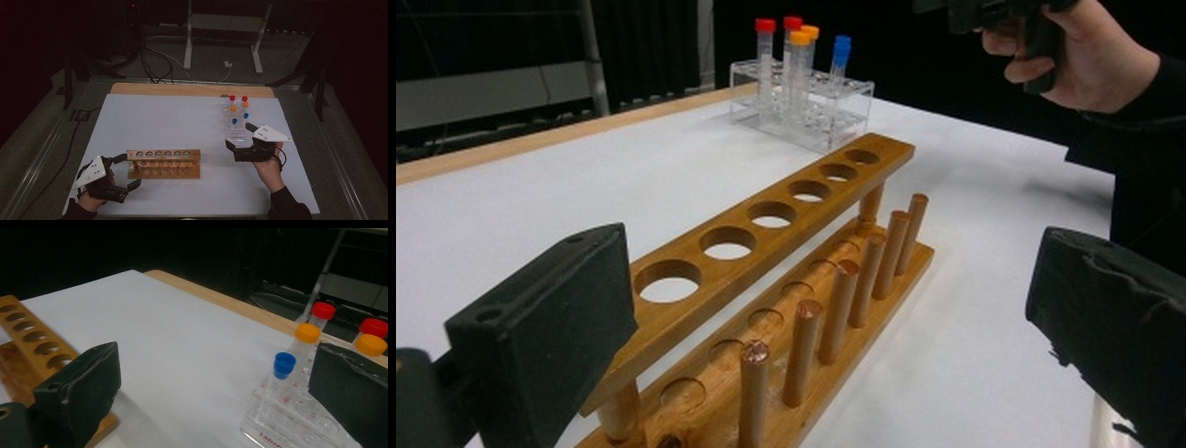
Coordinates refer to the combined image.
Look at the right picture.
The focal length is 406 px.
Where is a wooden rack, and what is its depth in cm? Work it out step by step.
Location: (769, 232)
Opposite edges: (705, 221), (815, 419)
Size in pixels = √((815 - 705)² + (419 - 221)²) = 227 px
True size ≈ 9.9 cm
Distance from the camera = focal length · true size / size in pixels = 406 · 9.9 / 227 = 17.7 cm
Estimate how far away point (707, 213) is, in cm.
34.0
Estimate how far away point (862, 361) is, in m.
0.224
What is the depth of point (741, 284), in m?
0.149
